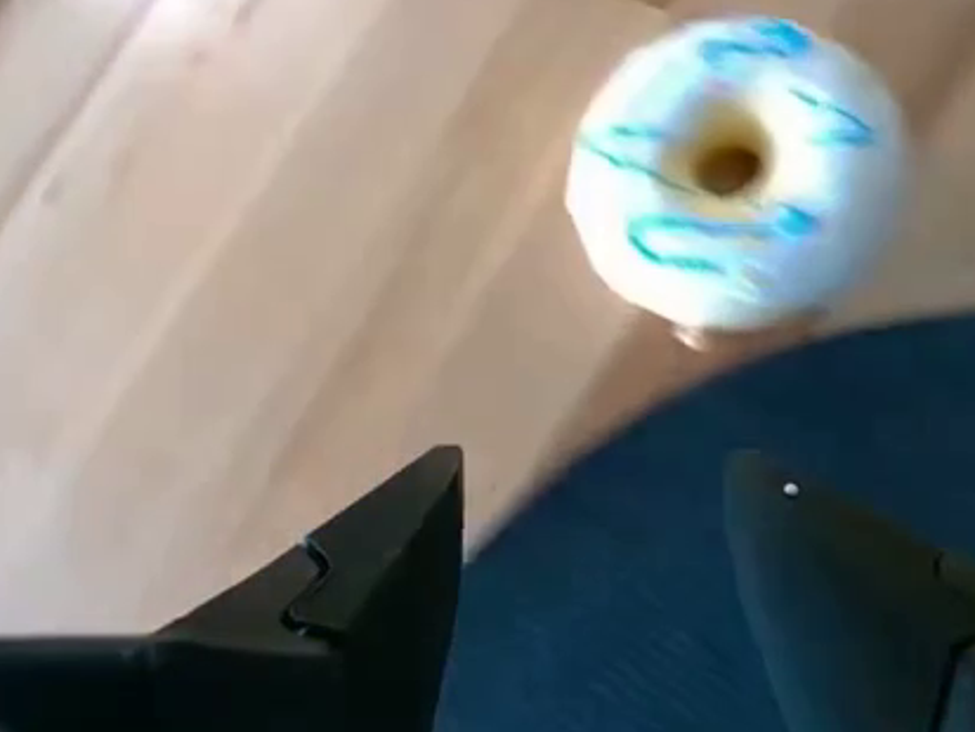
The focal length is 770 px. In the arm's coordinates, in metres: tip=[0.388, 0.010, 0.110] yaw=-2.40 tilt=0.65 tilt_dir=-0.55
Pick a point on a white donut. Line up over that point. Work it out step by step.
White donut: pixel (735, 161)
Spot straight below the gripper: (659, 527)
Error right in the picture ≈ 0.026 m
Error up in the picture ≈ 0.093 m
Picture right, in the arm's axes = (cos(yaw), sin(yaw)) = (cos(-2.40), sin(-2.40)) = (-0.737, -0.675)
Picture up, in the arm's axes = (-sin(yaw), cos(yaw)) = (0.675, -0.737)
Move = error right × picture right + error up × picture up = 0.026 × (-0.737, -0.675) + 0.093 × (0.675, -0.737) = (0.044, -0.086) m
Goal = tip + move = (0.388, 0.010) + (0.044, -0.086) = (0.432, -0.076) m
Length of the move = √(0.044² + (-0.086)²) = 0.097 m
Lined up to begin with (within 0.02 m)? 0.097 ≥ 0.02, so no
